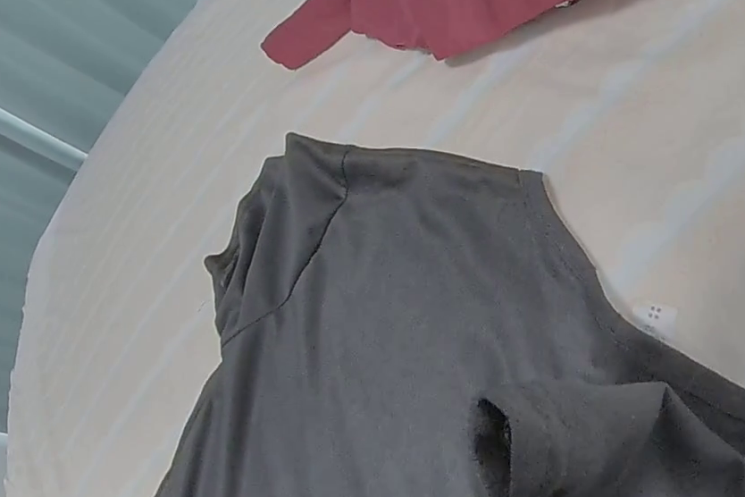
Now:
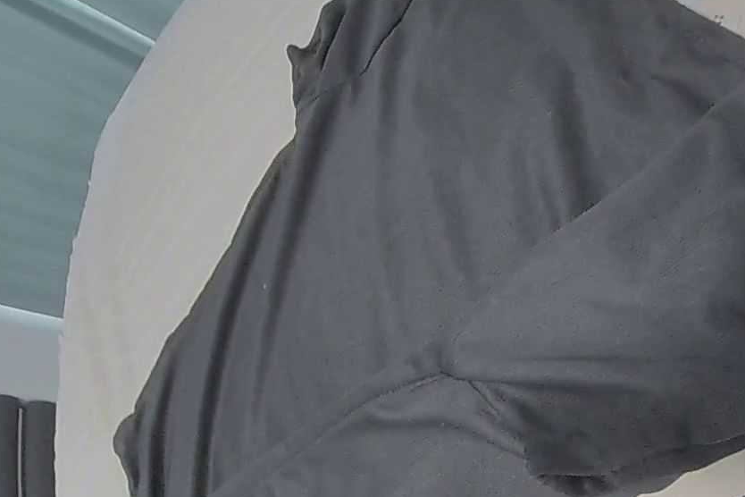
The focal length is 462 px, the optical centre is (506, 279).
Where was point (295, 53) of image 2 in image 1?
[212, 262]
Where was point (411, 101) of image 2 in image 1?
[337, 358]
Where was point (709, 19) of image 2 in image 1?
[642, 311]
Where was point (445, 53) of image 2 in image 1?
[368, 304]
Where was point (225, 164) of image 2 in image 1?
[156, 360]
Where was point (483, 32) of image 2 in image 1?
[406, 287]
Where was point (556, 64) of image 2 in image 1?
[483, 349]
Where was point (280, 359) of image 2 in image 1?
out of view
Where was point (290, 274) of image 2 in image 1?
out of view
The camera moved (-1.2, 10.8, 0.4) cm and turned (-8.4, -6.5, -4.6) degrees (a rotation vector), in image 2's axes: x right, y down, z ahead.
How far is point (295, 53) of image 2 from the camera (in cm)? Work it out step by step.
In image 1: (212, 262)
Lens distortion: too large to triangulate
Depth by eye ≈ 33.7 cm
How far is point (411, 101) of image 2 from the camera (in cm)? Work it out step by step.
In image 1: (337, 358)
Lens distortion: too large to triangulate
Depth by eye ≈ 26.6 cm
